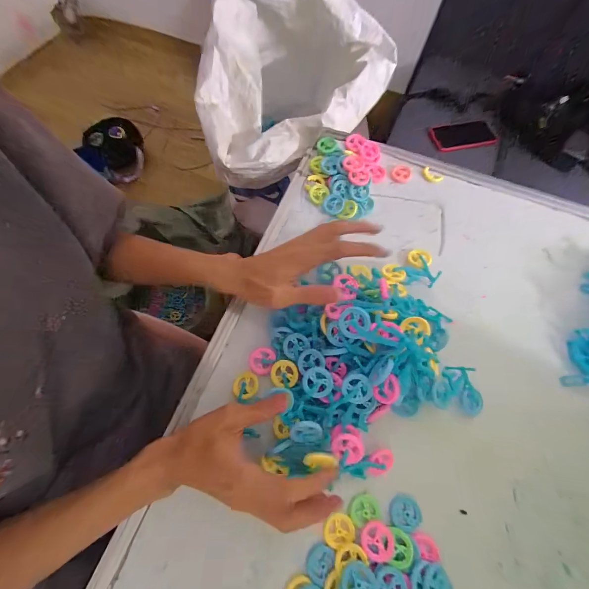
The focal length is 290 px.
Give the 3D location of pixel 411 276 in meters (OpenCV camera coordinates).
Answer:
(0.148, -0.023, 0.361)

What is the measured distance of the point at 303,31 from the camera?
0.543 metres

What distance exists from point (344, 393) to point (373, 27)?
25.08 inches

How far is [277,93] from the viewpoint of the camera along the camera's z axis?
2.395 feet

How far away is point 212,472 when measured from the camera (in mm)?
236

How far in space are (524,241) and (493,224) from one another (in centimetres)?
4.6

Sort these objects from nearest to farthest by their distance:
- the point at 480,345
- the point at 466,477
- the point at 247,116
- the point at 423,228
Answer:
1. the point at 466,477
2. the point at 480,345
3. the point at 423,228
4. the point at 247,116

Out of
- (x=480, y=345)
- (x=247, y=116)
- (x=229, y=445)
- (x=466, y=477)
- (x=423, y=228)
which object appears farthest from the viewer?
(x=247, y=116)

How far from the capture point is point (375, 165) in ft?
1.428

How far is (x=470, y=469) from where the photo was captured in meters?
0.310

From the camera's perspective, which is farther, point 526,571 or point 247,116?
point 247,116

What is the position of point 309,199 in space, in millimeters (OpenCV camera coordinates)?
(21, -138, 414)

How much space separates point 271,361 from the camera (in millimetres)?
315

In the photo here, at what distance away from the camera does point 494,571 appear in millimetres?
265

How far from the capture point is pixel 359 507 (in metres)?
0.282

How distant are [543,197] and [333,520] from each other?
510mm

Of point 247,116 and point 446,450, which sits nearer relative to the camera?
point 446,450

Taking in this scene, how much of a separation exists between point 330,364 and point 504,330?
0.232 metres

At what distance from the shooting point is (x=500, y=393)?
0.341 metres

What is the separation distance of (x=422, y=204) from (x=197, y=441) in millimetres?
410

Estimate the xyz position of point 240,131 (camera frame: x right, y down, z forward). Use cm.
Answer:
(-9.2, -27.8, 48.7)

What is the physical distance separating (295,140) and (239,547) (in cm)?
53.0

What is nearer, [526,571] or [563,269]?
[526,571]
